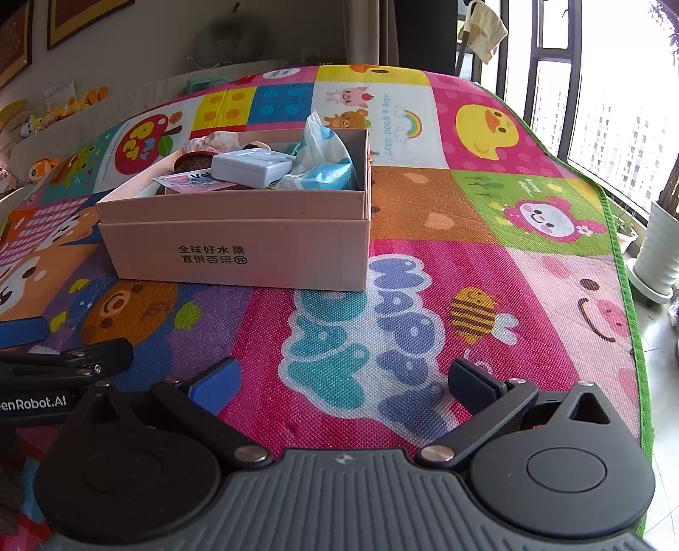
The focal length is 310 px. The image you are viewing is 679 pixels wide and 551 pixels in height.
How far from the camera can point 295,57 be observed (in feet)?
3.370

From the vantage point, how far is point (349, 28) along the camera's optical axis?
0.664 metres

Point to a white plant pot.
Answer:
(662, 250)

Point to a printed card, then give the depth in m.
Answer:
(191, 180), 0.200 m

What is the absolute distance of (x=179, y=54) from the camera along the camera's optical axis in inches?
37.61

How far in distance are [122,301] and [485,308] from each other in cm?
25.5

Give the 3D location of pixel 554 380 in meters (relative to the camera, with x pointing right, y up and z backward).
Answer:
(0.118, -0.053, -0.144)

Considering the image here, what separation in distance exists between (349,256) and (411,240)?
8.9 cm

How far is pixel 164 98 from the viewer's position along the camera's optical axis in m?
0.927

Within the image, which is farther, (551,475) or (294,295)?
(294,295)

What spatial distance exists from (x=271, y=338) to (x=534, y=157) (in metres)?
0.489

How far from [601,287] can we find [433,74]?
1.593 feet

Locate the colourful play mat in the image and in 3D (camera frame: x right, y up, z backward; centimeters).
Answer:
(467,254), at (9.8, 2.5, -23.9)

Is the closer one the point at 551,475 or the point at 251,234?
the point at 551,475

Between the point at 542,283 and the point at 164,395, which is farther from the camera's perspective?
the point at 542,283

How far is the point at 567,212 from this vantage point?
0.310 m

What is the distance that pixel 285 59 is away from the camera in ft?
3.377

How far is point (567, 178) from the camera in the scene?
0.381 metres

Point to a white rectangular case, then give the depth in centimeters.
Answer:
(251, 165), 20.2 centimeters

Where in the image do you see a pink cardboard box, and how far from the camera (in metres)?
[238, 250], 0.186 metres

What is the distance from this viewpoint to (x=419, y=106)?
17.16 inches

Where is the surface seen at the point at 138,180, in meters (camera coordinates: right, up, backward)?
(-0.174, 0.089, -0.216)

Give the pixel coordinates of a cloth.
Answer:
[484, 30]
